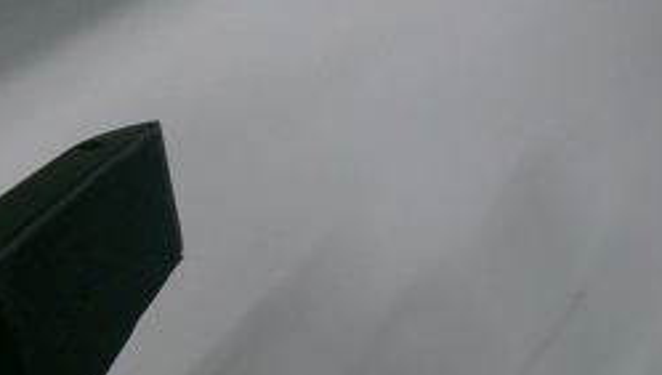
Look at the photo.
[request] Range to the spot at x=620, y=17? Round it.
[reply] Close to 17 cm.
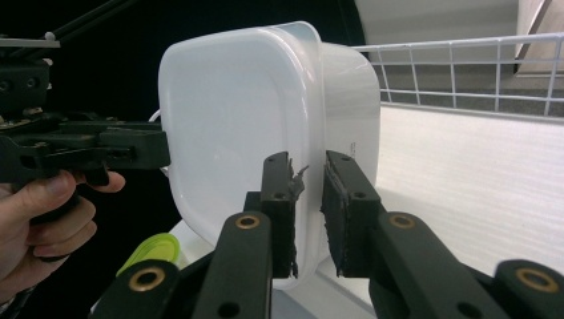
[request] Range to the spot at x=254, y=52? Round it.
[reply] Close to 12 cm.
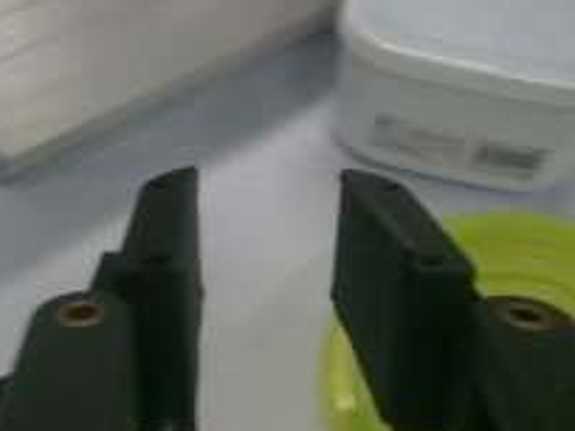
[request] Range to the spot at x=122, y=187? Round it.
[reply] Close to 26 cm.
